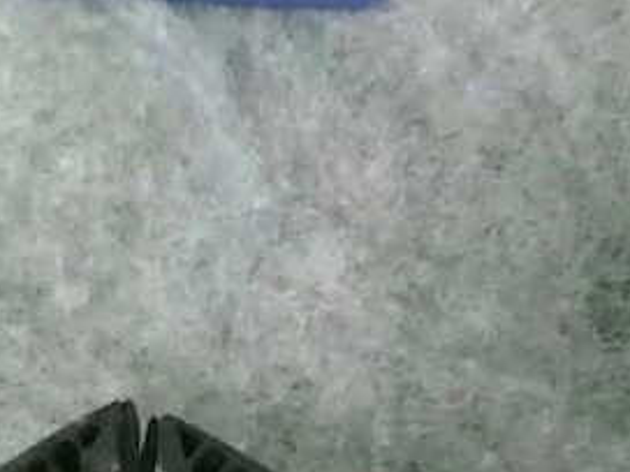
* **the spot at pixel 207,3 depth:** 13.7 cm
* **estimated 3D distance, the spot at pixel 258,31 to the spot at pixel 353,334:** 4.2 cm
* **the spot at pixel 311,234 observed depth:** 14.0 cm
* **camera-to-spot at pixel 258,31 distance:** 14.0 cm
* **Euclidean distance the spot at pixel 552,170 to the spot at pixel 207,3:** 5.4 cm
* **depth to the spot at pixel 612,61:** 15.4 cm
